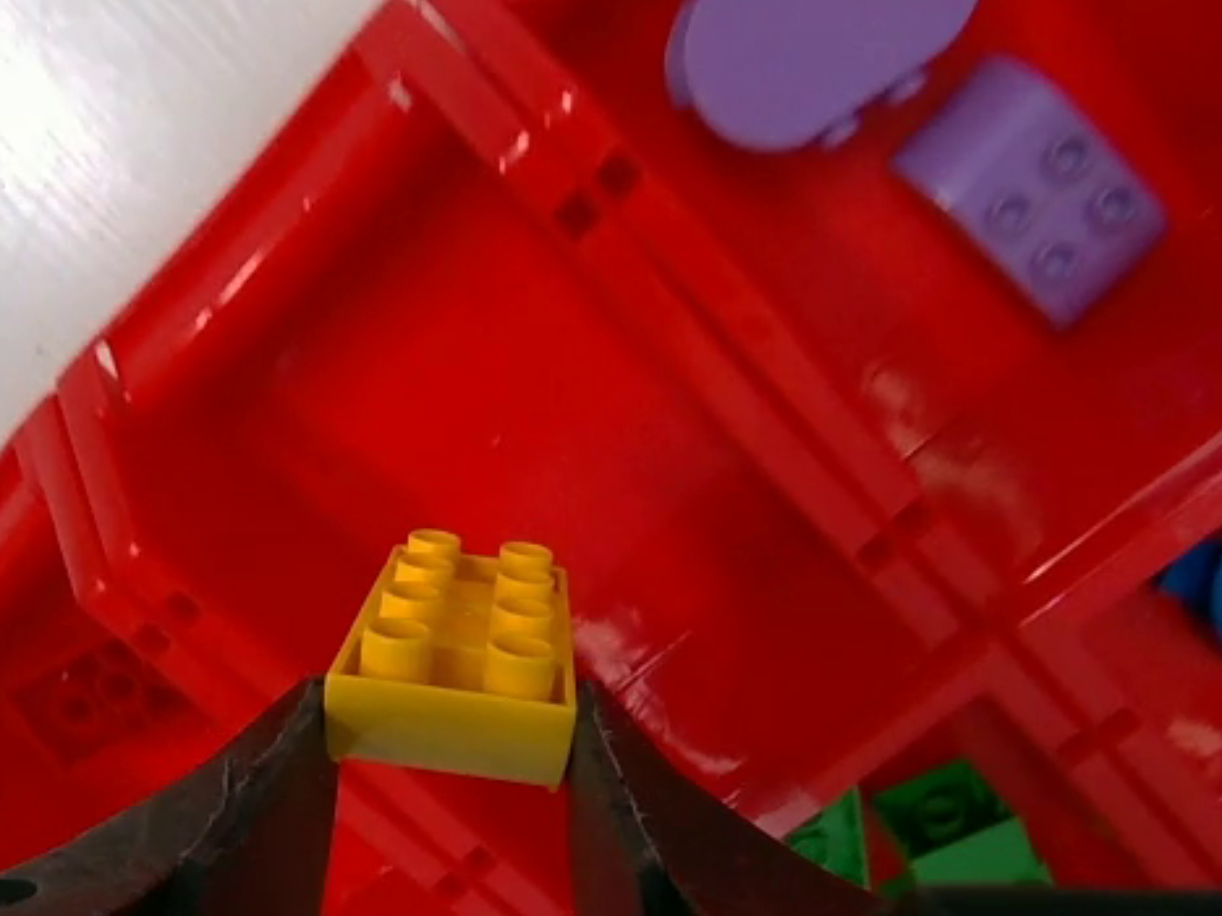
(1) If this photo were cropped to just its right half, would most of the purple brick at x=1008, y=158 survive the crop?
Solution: yes
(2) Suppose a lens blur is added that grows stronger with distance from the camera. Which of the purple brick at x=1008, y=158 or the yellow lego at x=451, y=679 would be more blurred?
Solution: the purple brick
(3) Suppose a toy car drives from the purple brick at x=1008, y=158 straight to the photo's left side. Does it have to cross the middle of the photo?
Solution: yes
